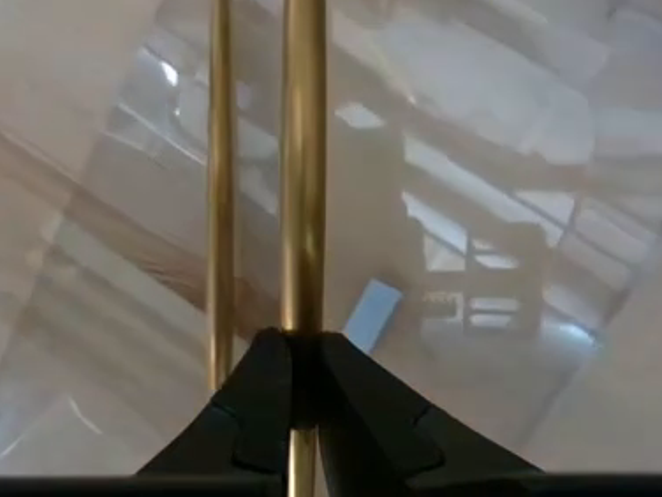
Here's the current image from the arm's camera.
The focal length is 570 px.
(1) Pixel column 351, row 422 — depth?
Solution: 7.5 cm.
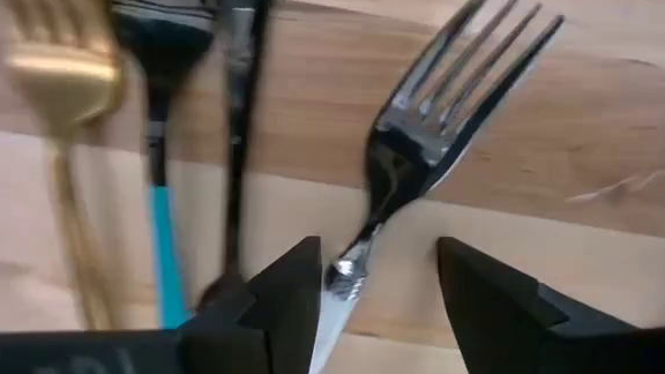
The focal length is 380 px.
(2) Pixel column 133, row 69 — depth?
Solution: 10.3 cm.
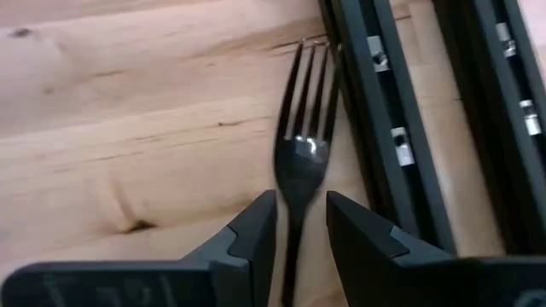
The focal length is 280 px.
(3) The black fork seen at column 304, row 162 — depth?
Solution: 11.2 cm.
